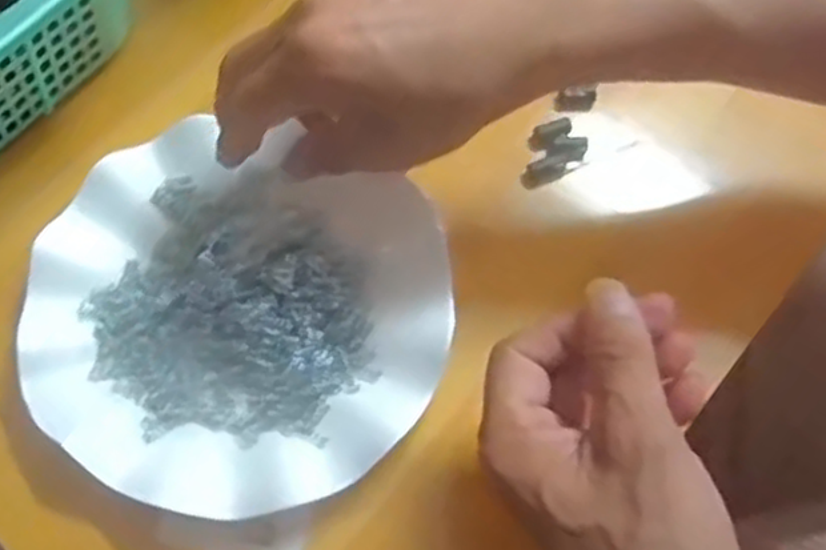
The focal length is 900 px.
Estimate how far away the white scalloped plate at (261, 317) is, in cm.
40.0
